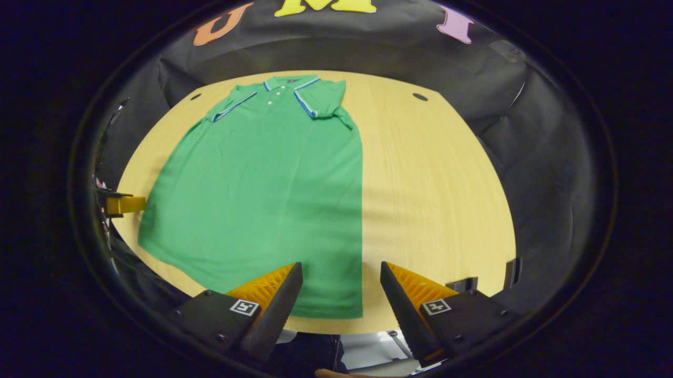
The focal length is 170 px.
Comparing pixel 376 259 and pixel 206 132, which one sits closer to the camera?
pixel 376 259

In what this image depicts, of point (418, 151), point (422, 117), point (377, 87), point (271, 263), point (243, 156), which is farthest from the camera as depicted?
point (377, 87)

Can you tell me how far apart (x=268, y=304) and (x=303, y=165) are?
0.202m

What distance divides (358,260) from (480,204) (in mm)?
260

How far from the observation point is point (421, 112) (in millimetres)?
367

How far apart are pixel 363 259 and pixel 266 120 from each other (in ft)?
1.050

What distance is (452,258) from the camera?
185mm

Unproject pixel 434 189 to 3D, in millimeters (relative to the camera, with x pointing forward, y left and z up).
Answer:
(240, -153, 9)

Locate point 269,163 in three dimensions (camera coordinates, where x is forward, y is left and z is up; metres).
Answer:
(0.231, 0.103, 0.051)

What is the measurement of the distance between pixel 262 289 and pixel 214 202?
16.8cm

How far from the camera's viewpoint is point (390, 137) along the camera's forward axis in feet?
0.949

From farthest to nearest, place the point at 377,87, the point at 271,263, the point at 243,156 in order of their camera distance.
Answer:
1. the point at 377,87
2. the point at 243,156
3. the point at 271,263

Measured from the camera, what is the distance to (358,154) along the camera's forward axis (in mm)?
256

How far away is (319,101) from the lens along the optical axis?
0.325m

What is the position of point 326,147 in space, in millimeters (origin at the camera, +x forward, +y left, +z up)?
(258, 20, 84)

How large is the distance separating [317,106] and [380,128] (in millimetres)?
138

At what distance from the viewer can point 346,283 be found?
165mm

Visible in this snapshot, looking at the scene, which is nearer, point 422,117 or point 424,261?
point 424,261

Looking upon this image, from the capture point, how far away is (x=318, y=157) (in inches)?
9.66

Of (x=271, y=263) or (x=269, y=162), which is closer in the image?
(x=271, y=263)

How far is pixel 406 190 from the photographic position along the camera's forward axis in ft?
0.765

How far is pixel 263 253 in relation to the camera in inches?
6.71

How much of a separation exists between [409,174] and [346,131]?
138mm
